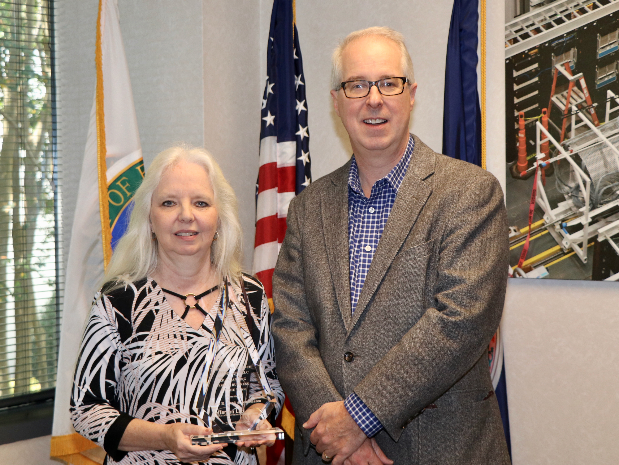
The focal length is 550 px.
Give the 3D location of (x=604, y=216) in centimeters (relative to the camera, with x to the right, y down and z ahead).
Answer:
(120, -7, 227)

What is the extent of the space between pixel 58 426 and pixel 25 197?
46.0 inches

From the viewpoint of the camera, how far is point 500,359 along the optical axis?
249 centimetres

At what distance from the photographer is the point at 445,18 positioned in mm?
2643

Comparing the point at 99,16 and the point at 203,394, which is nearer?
the point at 203,394

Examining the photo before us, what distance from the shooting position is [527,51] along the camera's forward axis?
7.96ft

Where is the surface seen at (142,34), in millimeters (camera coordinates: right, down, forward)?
(-863, -1022, 2830)

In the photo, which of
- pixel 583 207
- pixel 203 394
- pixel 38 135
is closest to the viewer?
pixel 203 394

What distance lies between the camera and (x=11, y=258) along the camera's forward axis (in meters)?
2.70

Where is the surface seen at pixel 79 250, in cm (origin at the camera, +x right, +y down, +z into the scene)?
(-97, 7, 232)

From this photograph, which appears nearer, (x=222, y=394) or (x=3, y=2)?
(x=222, y=394)

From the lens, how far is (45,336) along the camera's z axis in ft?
9.31

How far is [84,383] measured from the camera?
5.00 feet

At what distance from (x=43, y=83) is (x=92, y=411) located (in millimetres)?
2030

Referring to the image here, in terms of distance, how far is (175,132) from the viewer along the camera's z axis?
278 centimetres

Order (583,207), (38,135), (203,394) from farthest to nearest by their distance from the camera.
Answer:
(38,135) > (583,207) > (203,394)

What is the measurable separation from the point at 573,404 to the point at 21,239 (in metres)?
2.69

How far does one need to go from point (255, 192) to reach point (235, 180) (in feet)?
0.59

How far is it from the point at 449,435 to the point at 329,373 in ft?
1.21

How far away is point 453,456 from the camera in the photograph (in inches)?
58.8

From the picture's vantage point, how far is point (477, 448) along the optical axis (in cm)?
152

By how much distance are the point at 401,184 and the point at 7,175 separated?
2.05 meters

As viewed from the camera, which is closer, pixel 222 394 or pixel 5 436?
pixel 222 394
